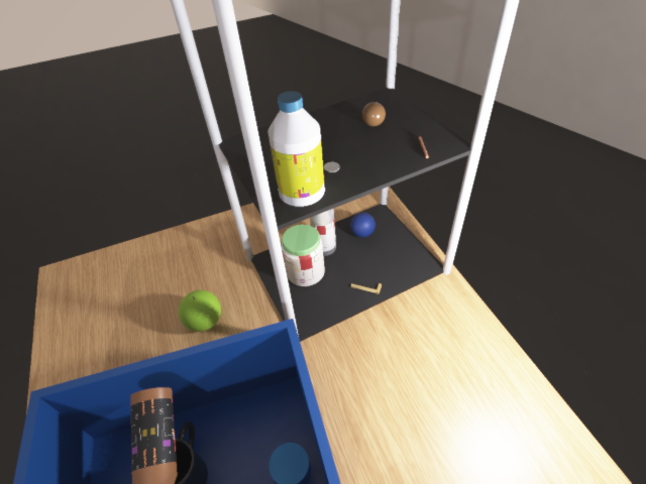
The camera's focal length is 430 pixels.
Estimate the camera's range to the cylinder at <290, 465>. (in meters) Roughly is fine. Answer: Around 0.63 m.
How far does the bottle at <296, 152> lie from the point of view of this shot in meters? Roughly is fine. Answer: 0.54 m from the camera.
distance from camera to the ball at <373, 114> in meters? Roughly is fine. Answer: 0.71 m, roughly.
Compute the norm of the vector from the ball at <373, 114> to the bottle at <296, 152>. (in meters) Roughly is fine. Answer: ~0.23 m
